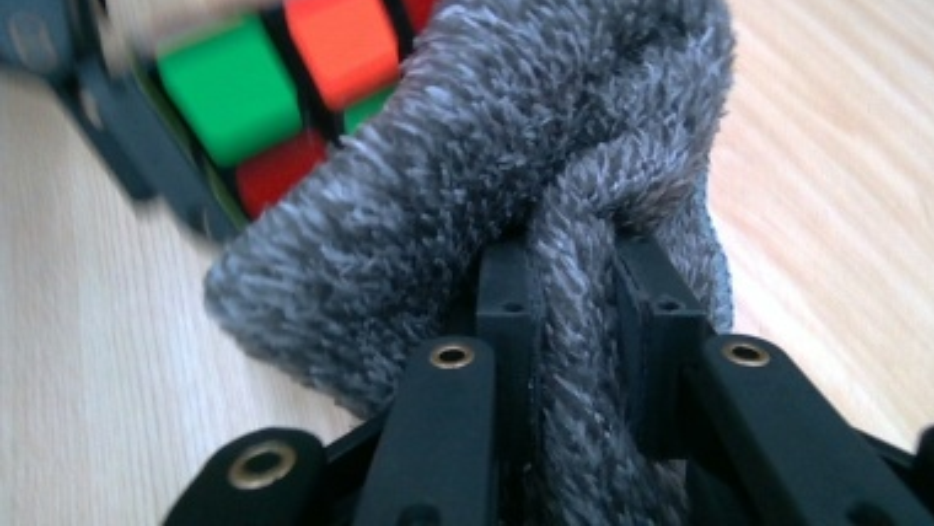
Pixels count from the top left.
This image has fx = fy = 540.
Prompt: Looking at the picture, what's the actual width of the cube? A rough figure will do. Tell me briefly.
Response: Around 2 centimetres across.

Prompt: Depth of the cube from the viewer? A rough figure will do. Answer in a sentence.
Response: I'd estimate 10 centimetres.

